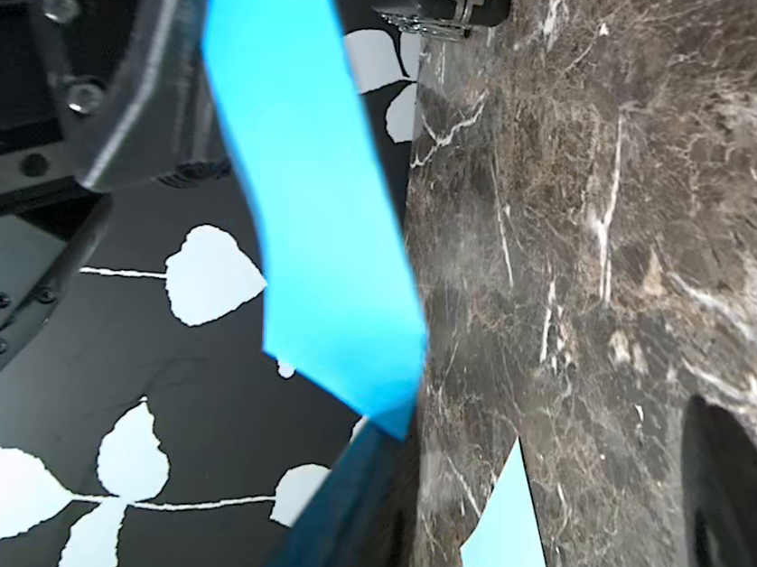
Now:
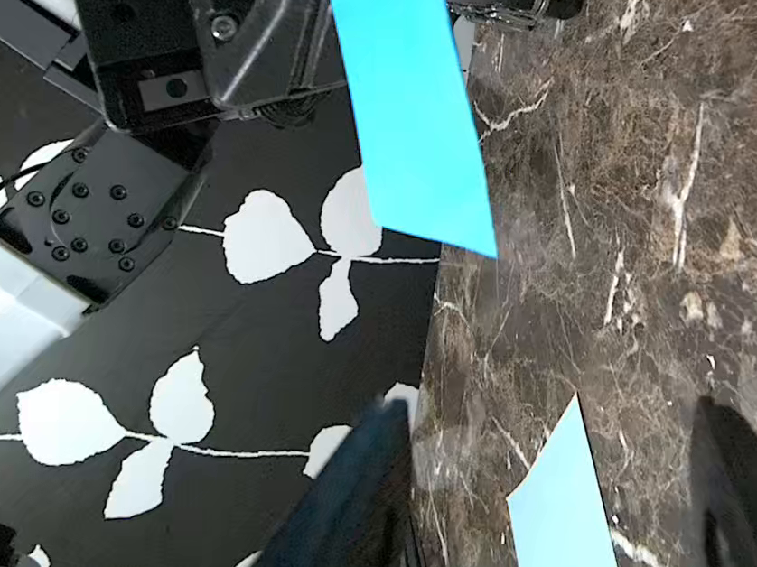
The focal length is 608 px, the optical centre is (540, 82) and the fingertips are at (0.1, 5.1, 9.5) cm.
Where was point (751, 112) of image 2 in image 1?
[666, 126]
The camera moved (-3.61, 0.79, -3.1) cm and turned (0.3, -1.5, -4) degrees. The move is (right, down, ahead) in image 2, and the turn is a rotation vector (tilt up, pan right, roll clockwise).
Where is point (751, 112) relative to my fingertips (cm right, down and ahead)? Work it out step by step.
In image 1: (666, 126)
Lens distortion: small
With the camera's turn undone = (666, 126) rotated by (-0.3, 1.5, 4) degrees = (679, 139)
Shift in x = 679 - 751 = -72 px
Pixels from centre = 679 - 540 = 139 px
Depth = (focal length · move right - pixels from centre · move ahead) / shift = (608 · (-3.61) - 139 · (-3.1)) / (-72) = (-2194.88 - (-430.9)) / (-72) = -1763.98 / (-72) = 24.5 cm
Right of the camera = (x - centre x) · depth / focal length = (751 - 540) · 24.5 / 608 = 8.5 cm
Down from the camera = (y - centre y) · depth / focal length = (112 - 82) · 24.5 / 608 = 1.2 cm
From the fingertips = (right, down, depth) - fingertips = (8.5, 1.2, 24.5) - (0.1, 5.1, 9.5) = (8.4, -3.9, 15.0) cm
Would closing now pinch that exact spot? no
